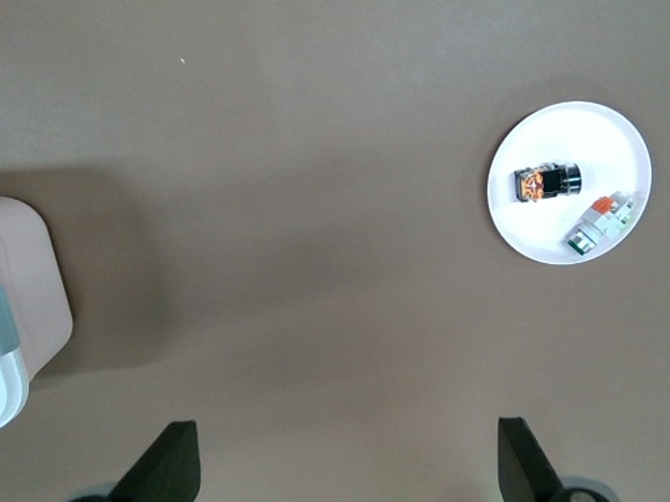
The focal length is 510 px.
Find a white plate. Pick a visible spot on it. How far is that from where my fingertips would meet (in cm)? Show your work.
Where the fingertips would meet: at (348, 429), depth ≈ 16.4 cm
White plate: at (583, 133), depth ≈ 56.2 cm
Forward = object depth - fingertip depth = 56.2 - 16.4 = 39.8 cm
Right of the fingertips ≈ 23.5 cm
Down from the fingertips ≈ -18.2 cm
Total distance = √(forward² + right² + down²) = √(39.8² + 23.5² + (-18.2)²) = 49.7 cm
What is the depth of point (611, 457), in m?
0.687
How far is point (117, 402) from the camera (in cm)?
65.9
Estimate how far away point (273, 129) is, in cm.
56.5
